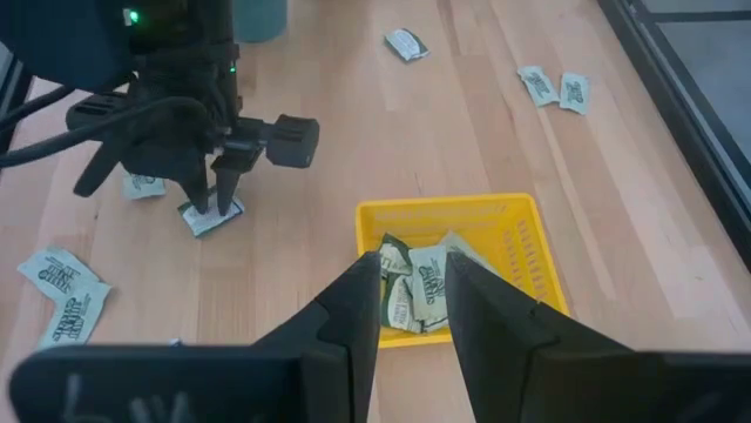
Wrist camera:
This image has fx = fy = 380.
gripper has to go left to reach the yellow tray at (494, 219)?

No.

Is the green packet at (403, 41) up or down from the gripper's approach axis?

It's up.

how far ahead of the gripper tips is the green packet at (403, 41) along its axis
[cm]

41.7 centimetres forward.

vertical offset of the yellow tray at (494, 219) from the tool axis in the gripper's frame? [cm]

Go 7.3 centimetres down.

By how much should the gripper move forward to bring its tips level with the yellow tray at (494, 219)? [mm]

About 226 millimetres, forward only.

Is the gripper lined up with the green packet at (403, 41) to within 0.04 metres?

No.

